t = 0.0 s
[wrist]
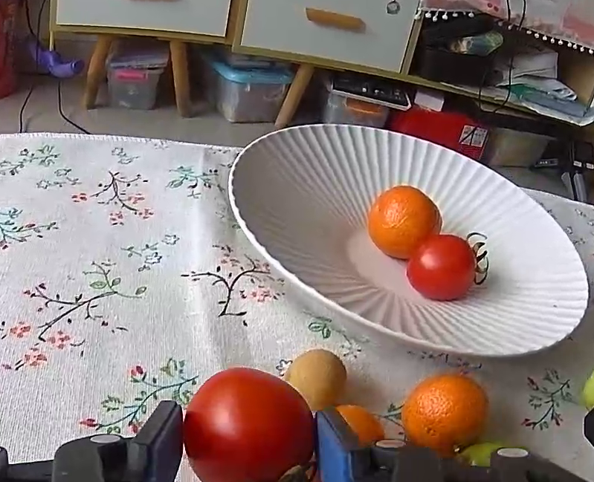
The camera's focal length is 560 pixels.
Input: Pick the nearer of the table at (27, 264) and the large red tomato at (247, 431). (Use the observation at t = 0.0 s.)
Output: the large red tomato
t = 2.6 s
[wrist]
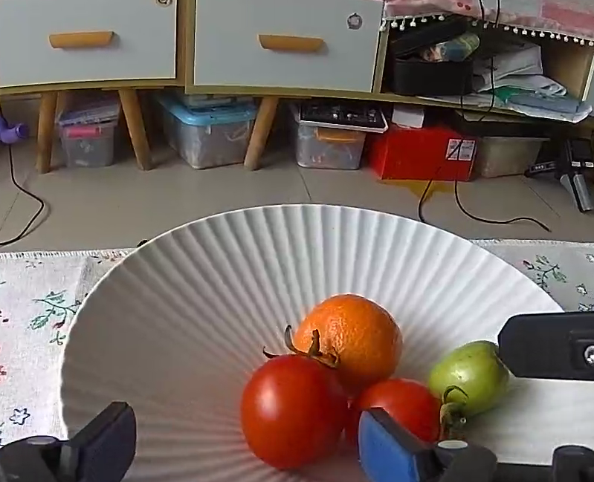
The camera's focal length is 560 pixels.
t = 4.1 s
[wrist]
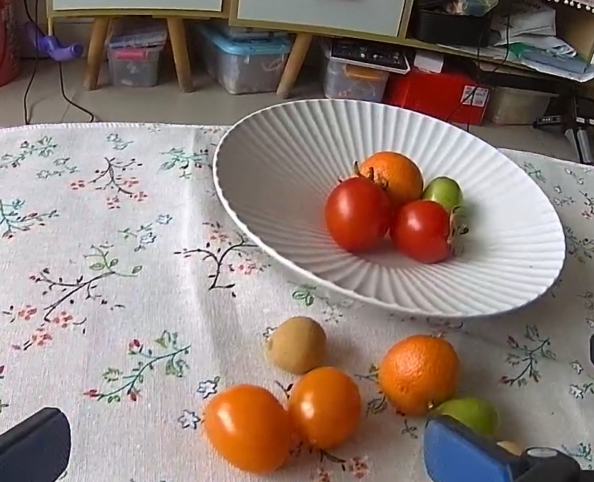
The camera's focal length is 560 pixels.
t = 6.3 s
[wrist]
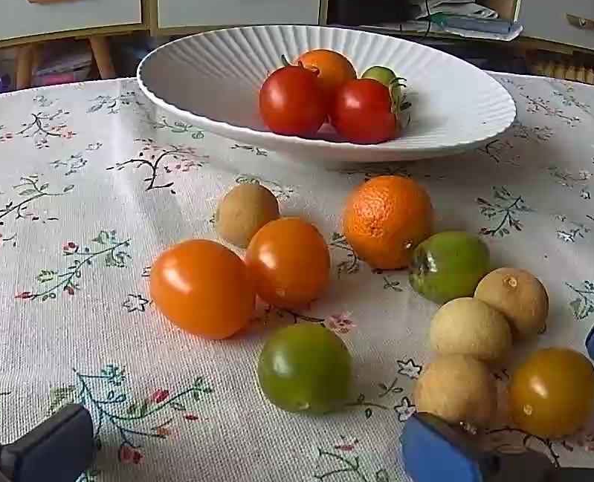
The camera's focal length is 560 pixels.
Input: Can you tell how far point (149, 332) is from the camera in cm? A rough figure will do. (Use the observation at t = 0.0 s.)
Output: 24 cm
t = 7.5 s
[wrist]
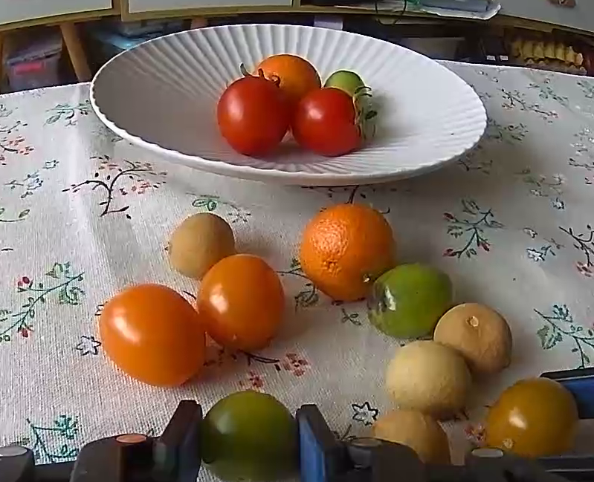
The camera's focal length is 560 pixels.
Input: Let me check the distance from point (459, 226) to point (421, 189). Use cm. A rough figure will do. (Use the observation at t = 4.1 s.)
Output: 4 cm
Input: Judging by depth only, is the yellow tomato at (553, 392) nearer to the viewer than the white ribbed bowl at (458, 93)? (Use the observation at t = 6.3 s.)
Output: yes
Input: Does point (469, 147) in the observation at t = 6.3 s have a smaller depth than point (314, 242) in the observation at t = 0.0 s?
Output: yes
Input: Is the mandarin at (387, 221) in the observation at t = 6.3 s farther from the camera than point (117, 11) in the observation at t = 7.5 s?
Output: no
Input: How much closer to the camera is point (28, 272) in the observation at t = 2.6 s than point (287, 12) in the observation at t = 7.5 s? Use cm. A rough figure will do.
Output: 87 cm
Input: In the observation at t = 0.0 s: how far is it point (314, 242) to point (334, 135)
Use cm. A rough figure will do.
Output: 10 cm
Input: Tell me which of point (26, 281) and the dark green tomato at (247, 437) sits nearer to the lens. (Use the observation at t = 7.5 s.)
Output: the dark green tomato at (247, 437)
